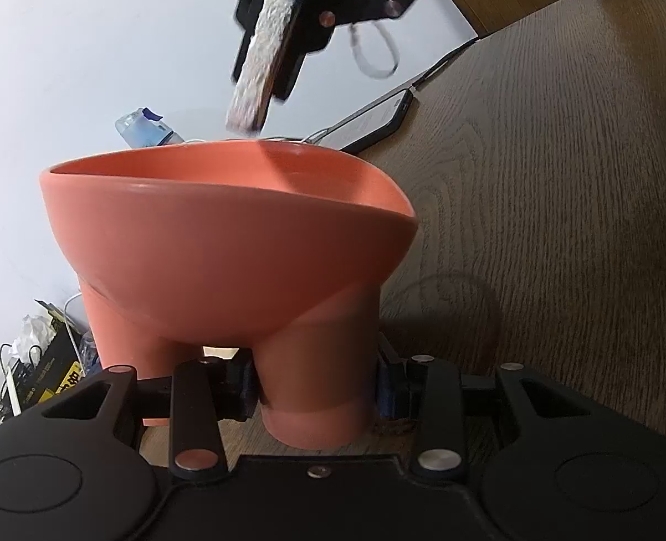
Query: What is the depth value of the point at x=421, y=328? Use cm. Digits only.
Result: 17.2
Query: What is the depth value of the point at x=414, y=520? Use cm. Digits only.
Result: 4.7
Query: What is the depth value of the point at x=370, y=315? Use cm. Digits only.
Result: 10.4
Query: What is the depth value of the point at x=192, y=194? Use cm. Digits only.
Result: 7.3
